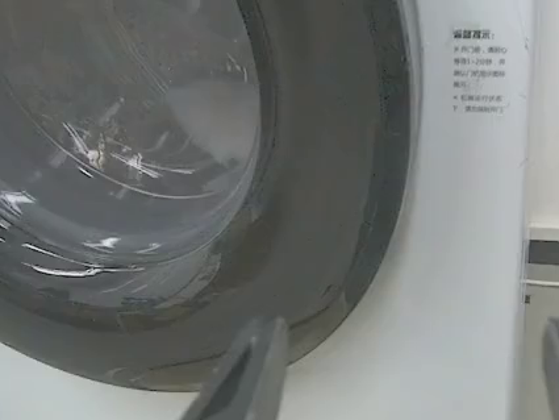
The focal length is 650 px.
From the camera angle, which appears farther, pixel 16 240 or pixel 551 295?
pixel 551 295

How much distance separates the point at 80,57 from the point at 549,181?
677 millimetres

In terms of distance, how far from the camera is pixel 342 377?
505 millimetres

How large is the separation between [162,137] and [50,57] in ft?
0.31

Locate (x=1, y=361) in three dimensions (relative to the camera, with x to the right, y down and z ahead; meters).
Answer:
(-0.262, 0.146, 0.651)

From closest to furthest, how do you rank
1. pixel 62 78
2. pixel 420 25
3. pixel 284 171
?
pixel 420 25 < pixel 284 171 < pixel 62 78

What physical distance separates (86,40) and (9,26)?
6.1cm

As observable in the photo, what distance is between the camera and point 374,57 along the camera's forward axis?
325 millimetres

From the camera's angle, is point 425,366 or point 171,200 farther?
point 171,200

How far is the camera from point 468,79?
0.36 metres

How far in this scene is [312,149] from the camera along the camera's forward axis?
37.3 centimetres

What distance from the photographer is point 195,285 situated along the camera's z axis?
460mm

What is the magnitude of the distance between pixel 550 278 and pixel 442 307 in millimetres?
599

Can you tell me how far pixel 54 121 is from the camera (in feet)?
1.76

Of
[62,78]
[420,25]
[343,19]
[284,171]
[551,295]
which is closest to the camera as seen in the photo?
[343,19]

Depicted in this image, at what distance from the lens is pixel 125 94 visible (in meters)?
0.49

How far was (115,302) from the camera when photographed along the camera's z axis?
49.7 centimetres

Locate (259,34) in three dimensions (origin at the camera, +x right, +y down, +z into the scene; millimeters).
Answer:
(-9, -92, 367)

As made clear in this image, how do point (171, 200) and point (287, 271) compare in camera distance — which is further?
point (171, 200)

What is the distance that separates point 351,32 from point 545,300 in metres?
0.71

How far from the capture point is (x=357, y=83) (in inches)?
13.30

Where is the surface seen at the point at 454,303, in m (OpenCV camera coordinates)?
(0.120, 0.064, 0.432)

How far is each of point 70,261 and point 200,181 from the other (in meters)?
0.12
